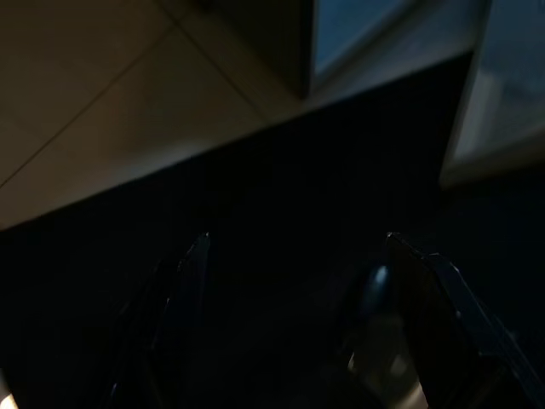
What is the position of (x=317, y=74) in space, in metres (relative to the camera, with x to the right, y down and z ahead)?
(0.070, -0.223, 0.575)

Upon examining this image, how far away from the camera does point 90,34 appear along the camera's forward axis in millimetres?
757

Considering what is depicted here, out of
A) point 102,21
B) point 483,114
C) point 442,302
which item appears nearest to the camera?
point 442,302

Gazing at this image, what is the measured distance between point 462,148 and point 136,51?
0.686 m

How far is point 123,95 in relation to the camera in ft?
2.379

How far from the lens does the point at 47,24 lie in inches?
30.35

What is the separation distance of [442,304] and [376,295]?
0.538 meters

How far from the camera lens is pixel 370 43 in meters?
0.639

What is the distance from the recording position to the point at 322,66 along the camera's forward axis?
1.847 ft

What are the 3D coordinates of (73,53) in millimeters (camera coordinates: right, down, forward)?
(-462, -347, 756)

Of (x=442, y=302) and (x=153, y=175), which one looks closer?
(x=442, y=302)

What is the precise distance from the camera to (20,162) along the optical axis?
71.9 centimetres

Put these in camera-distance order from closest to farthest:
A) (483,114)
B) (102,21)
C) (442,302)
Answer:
1. (442,302)
2. (483,114)
3. (102,21)

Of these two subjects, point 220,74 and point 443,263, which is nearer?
point 443,263

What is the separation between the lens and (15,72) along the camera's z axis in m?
0.765

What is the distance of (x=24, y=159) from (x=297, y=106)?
23.57 inches

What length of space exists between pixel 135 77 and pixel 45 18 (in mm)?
283

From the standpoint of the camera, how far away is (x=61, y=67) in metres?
0.755

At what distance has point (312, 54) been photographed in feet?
1.609

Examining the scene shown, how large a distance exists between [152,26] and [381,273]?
706mm

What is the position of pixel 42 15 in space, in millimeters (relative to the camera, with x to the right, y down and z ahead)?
(-546, -442, 774)

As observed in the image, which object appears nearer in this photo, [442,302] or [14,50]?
[442,302]

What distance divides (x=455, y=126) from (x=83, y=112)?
2.451 feet
